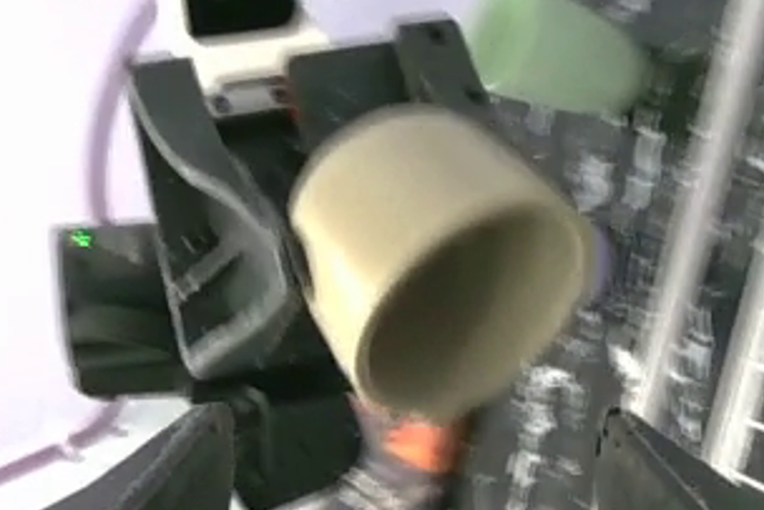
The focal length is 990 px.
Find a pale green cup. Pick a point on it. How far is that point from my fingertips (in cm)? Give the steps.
Where the fingertips would meet: pixel (407, 425), depth ≈ 14.9 cm
Pale green cup: pixel (541, 48), depth ≈ 61.7 cm
Forward = object depth − fingertip depth = 61.7 − 14.9 = 46.8 cm
Right of the fingertips ≈ 7.8 cm
Down from the fingertips ≈ -17.5 cm
Distance = √(forward² + right² + down²) = √(46.8² + 7.8² + (-17.5)²) = 50.6 cm
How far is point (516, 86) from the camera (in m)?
0.637
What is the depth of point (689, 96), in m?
0.622
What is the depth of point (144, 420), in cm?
42.9
